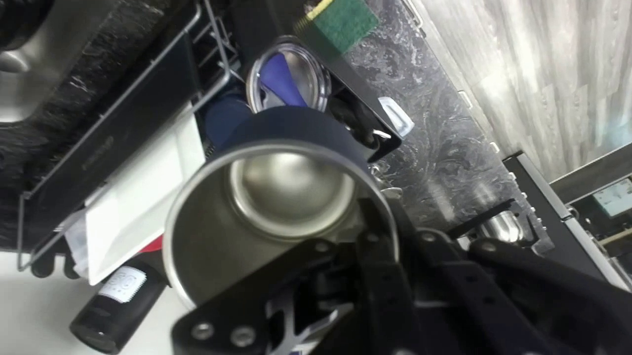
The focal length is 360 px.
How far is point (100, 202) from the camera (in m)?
0.398
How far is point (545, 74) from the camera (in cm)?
244.1
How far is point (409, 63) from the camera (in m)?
0.613
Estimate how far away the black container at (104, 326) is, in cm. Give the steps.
True size ~ 7.3 cm
Opposite edges: (99, 290), (140, 323)
Apparent size = sqrt((140 - 99)**2 + (323 - 290)**2) = 53 px
Depth = focal length * true size / apparent size = 360 * 7.3 / 53 = 49.6 cm
